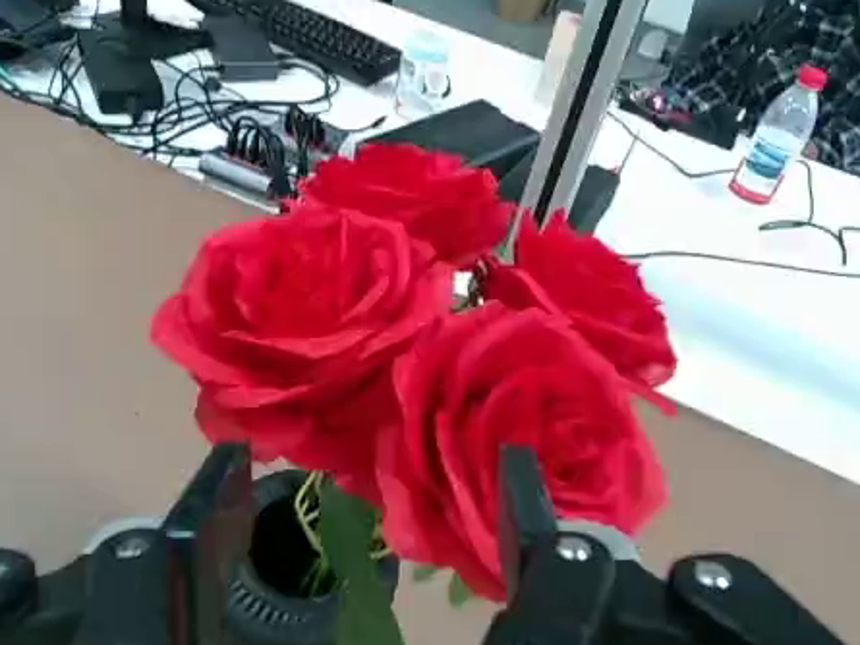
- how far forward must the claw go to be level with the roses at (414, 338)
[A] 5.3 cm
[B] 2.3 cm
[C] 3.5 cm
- [A] 5.3 cm
